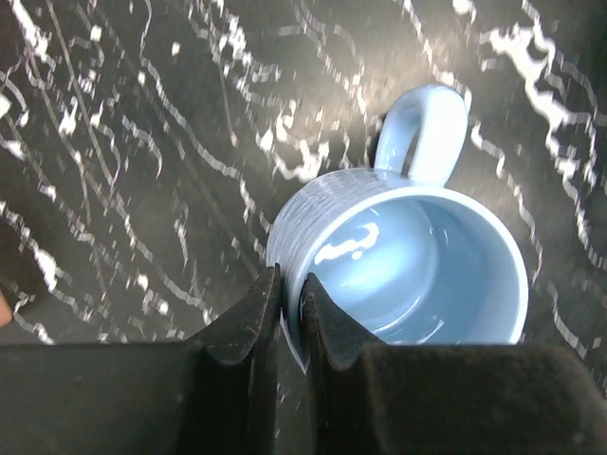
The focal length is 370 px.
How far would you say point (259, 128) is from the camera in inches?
8.59

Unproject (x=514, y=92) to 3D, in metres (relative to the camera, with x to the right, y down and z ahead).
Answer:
(0.119, -0.075, 0.200)

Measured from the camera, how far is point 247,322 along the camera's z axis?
0.090 meters

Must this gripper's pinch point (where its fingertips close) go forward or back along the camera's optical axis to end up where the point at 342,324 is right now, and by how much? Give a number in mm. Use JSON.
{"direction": "back", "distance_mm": 60}

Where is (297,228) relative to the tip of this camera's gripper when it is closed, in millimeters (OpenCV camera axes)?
(2, -19, 7)

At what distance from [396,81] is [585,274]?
0.160 metres

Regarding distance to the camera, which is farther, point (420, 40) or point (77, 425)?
point (420, 40)

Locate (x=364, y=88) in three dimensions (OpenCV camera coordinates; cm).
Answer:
(3.8, -7.9, 20.8)

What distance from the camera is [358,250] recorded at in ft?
0.617

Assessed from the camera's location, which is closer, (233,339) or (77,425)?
(77,425)

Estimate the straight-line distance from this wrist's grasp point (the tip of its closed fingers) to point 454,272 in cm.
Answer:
8.1

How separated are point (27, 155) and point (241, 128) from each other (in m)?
0.142

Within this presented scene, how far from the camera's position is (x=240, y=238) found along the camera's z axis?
0.234 meters

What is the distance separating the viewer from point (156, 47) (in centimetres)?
21.4

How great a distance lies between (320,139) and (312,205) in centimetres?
6.8

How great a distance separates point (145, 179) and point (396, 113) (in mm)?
155

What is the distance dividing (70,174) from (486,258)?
243mm

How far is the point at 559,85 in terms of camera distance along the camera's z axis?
197 millimetres

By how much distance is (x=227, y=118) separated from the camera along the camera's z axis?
21.9cm

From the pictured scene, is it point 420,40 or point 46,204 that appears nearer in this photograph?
point 420,40

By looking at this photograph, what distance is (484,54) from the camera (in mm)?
198

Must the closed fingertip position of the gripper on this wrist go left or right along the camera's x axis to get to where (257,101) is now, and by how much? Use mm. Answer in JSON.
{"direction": "left", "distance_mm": 21}

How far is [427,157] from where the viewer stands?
136 mm

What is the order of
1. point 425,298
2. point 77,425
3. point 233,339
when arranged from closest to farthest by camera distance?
point 77,425
point 233,339
point 425,298

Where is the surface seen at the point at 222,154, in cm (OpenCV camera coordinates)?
(-4.5, -4.6, 22.4)

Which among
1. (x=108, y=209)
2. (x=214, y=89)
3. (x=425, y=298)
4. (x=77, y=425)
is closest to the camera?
(x=77, y=425)

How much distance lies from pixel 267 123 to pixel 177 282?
0.388 ft
